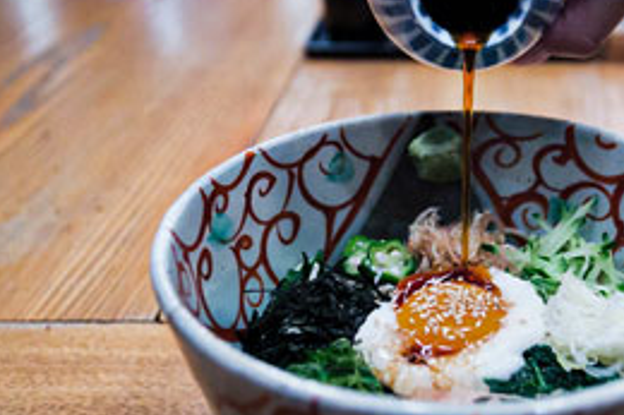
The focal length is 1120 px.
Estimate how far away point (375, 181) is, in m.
0.418
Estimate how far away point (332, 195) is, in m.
0.409
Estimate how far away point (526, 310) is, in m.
0.378
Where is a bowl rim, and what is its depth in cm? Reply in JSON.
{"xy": [462, 413], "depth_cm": 25.5}
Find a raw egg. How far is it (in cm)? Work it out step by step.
Pixel: (452, 332)
Endpoints: (363, 356), (543, 305)
Size in the image = √((543 − 363)² + (356 − 305)²) = 187 px
True size ≈ 6.1 cm
Distance from the camera = focal length × true size ÷ size in the image = 1120 × 6.1 ÷ 187 = 36.5 cm
